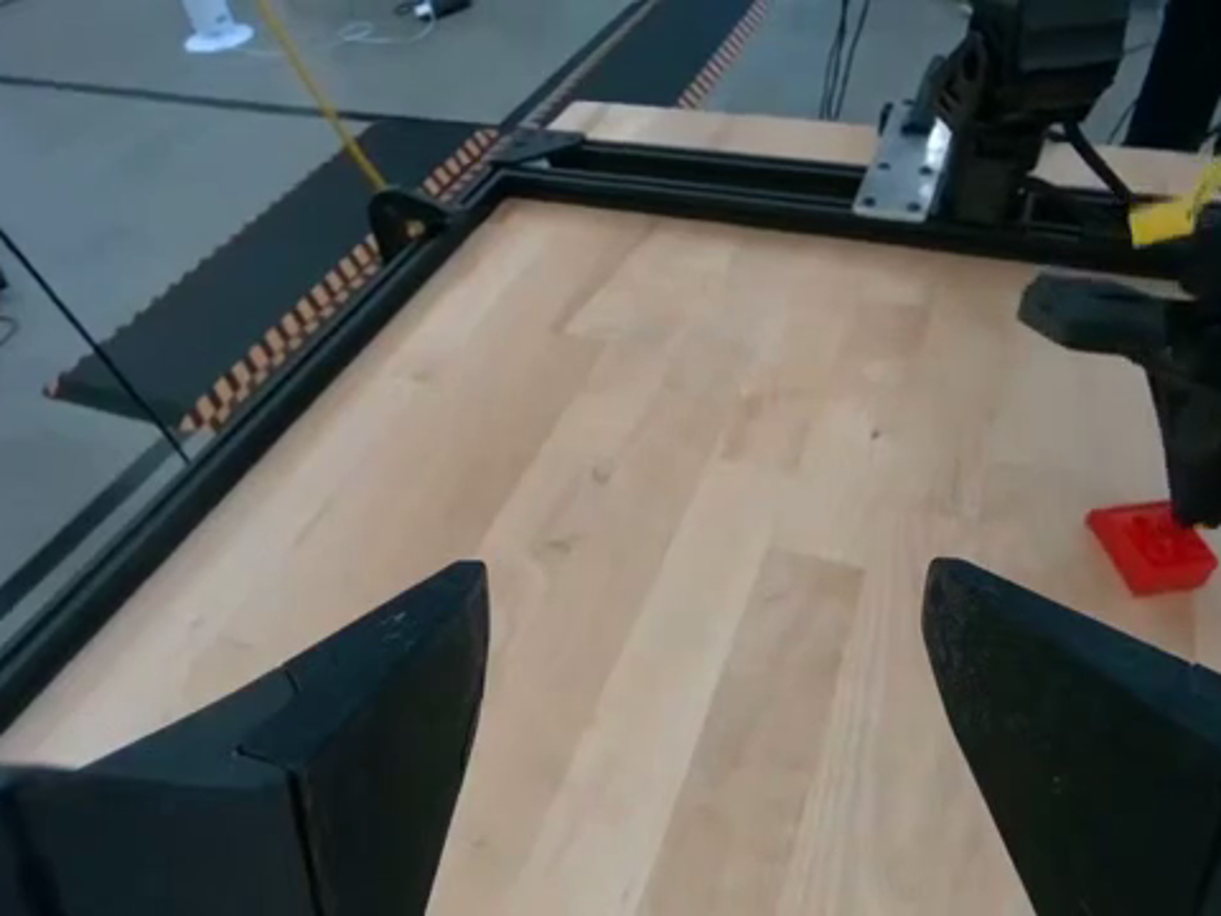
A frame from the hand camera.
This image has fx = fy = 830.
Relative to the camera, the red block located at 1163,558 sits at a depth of 362 millimetres.
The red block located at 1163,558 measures 32 millimetres across.
